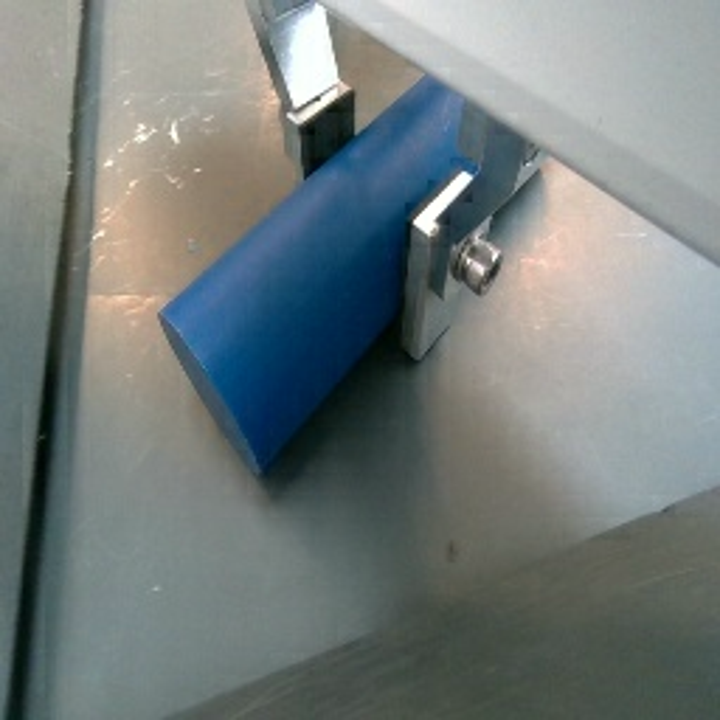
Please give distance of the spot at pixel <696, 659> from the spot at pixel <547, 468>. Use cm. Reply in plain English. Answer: approx 5.2 centimeters
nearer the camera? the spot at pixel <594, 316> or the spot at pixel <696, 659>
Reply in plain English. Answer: It's the spot at pixel <696, 659>.
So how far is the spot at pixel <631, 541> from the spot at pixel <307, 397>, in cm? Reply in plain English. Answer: Roughly 8.5 centimeters in a straight line.
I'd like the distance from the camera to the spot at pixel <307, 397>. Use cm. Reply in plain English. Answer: Looks like 12.5 centimeters.
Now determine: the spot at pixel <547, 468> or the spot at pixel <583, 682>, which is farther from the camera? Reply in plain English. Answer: The spot at pixel <547, 468> sits farther back.
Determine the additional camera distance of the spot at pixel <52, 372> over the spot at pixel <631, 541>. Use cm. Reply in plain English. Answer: 4.1 centimeters.
